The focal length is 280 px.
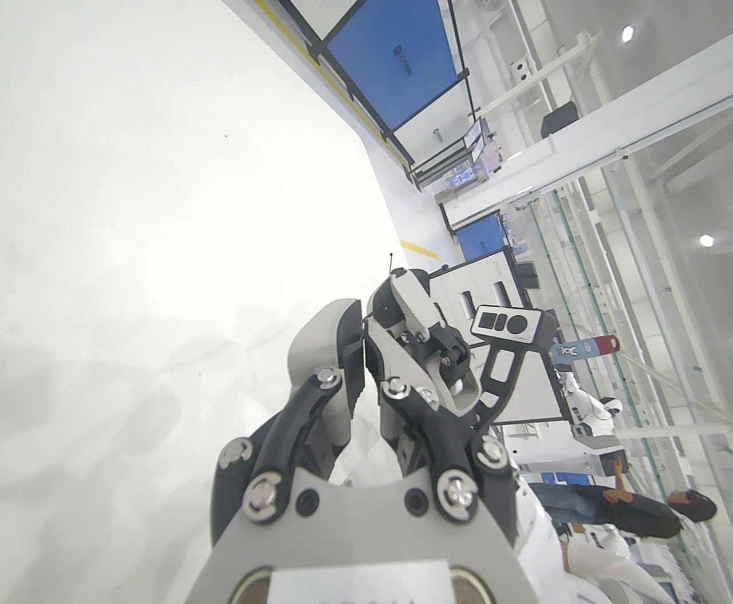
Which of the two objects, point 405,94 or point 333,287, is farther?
point 405,94

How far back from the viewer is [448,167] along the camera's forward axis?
3217 millimetres

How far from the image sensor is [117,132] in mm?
174

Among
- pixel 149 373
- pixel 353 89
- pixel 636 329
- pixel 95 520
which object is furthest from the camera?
pixel 636 329

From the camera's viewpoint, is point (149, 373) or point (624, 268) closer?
point (149, 373)

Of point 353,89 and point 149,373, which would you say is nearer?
point 149,373

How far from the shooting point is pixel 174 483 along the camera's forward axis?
0.484 feet

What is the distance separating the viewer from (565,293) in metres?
3.525

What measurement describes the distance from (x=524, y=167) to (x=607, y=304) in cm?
218.0

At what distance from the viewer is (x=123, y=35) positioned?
0.627 ft

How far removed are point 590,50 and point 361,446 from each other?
450.4cm

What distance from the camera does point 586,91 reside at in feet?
9.307

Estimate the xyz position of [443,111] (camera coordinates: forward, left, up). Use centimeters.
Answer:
(282.4, -96.5, 225.2)

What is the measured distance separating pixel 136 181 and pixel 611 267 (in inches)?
182.14

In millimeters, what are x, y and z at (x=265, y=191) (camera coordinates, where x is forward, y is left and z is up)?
(290, 99, 139)

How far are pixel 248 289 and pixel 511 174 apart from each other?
3488 mm

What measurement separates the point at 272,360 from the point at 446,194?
12.659ft

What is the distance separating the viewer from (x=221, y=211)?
23.3 centimetres

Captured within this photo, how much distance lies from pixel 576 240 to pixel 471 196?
1566 mm

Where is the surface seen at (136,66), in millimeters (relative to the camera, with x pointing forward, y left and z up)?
(196, 176, 201)

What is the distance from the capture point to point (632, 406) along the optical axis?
3285 millimetres

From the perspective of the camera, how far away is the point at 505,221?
3460 mm

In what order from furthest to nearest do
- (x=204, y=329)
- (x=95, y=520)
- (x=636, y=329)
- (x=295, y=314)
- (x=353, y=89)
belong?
(x=636, y=329)
(x=353, y=89)
(x=295, y=314)
(x=204, y=329)
(x=95, y=520)
